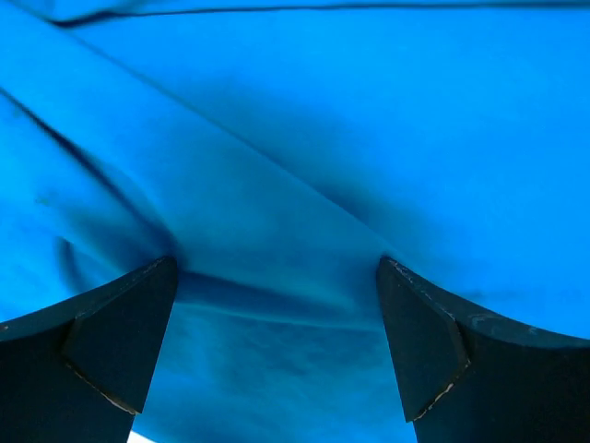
[request] Give me the range from the camera to the point at <119, 77>.
[A] 4.7 cm [B] 7.7 cm [C] 20.7 cm [D] 12.6 cm
[reply] D
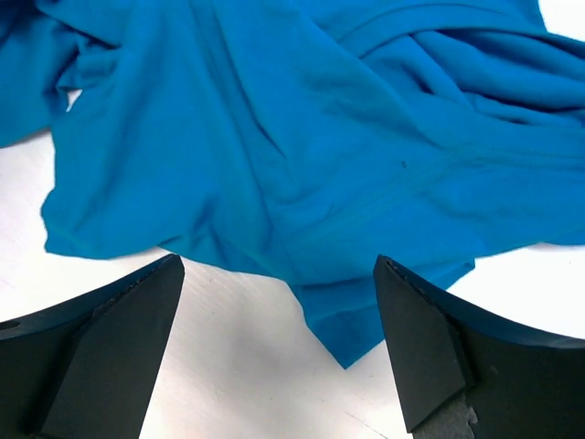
[request] Give me the range from the camera to the point at <406, 253>.
[A] 20.1 cm [B] 4.2 cm [C] 9.2 cm [D] 44.1 cm
[reply] A
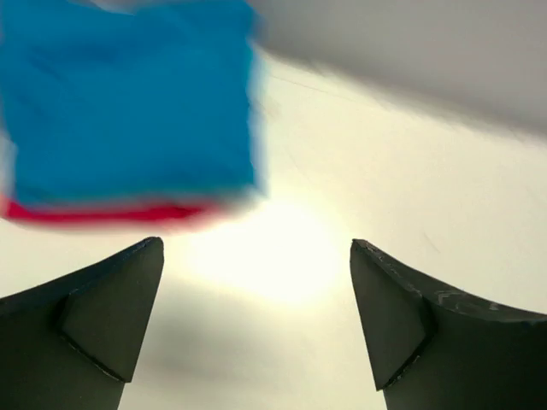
[request] Give me the range from the camera to the point at <494, 155>.
[A] 194.5 cm [B] 45.4 cm [C] 93.9 cm
[reply] B
